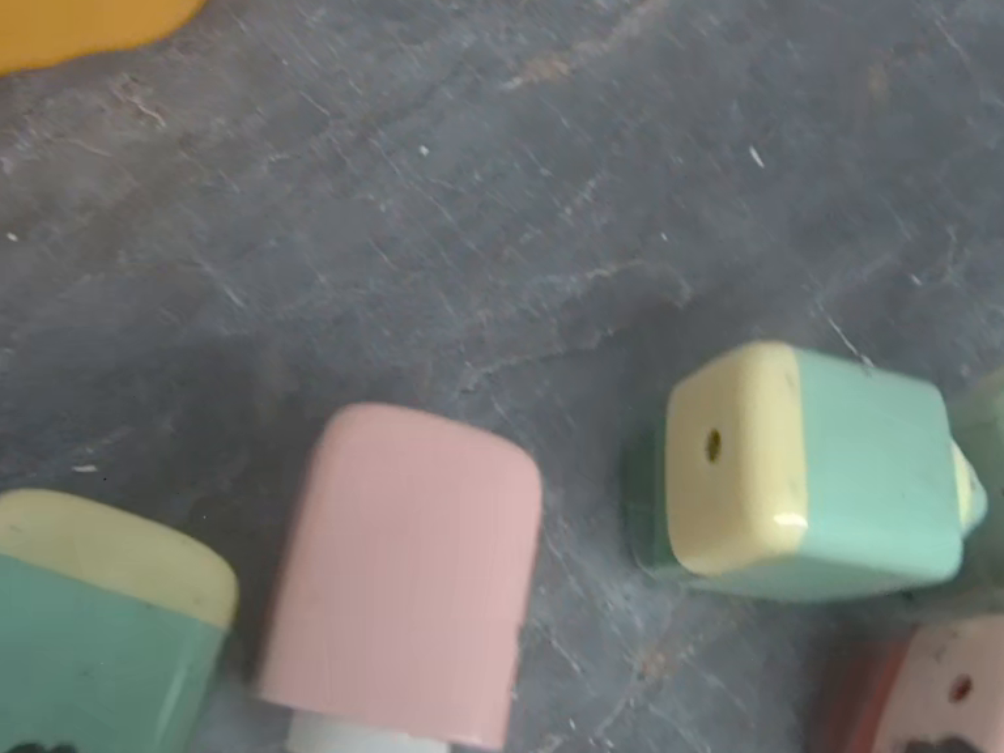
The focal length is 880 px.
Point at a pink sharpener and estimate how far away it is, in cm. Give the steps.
Location: (405, 577)
Endpoints: (269, 630), (514, 679)
Size in pixels = √((514 - 269)² + (679 - 630)²) = 250 px
Physical size ≈ 5.3 cm
Depth = focal length · physical size / size in pixels = 880 · 5.3 / 250 = 18.7 cm
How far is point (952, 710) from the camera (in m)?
0.236
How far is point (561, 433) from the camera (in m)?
0.296
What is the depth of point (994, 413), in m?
0.269
